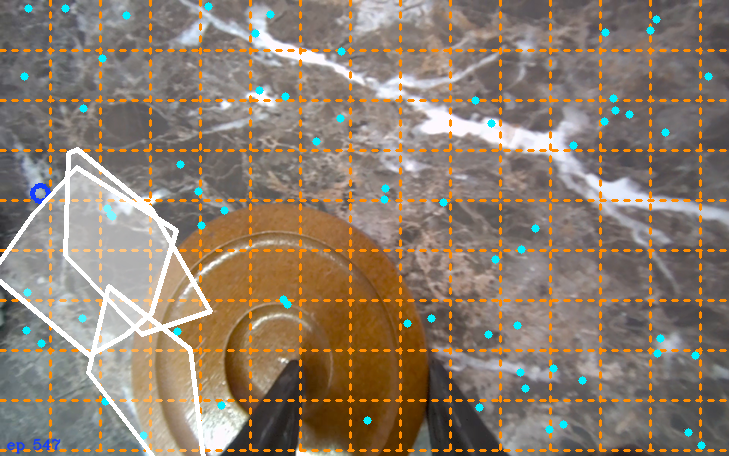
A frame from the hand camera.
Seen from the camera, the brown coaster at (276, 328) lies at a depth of 9.4 cm.
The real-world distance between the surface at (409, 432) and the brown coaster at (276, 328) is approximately 5.8 cm.
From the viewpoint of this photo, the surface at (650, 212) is 9.5 cm away.
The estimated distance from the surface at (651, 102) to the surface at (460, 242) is 8.7 cm.
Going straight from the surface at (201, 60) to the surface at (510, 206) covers 14.0 cm.
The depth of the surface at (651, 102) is 9.7 cm.
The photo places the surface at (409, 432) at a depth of 8.8 cm.
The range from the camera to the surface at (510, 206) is 9.9 cm.
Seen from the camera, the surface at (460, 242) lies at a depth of 10.0 cm.
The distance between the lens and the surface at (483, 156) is 10.0 cm.
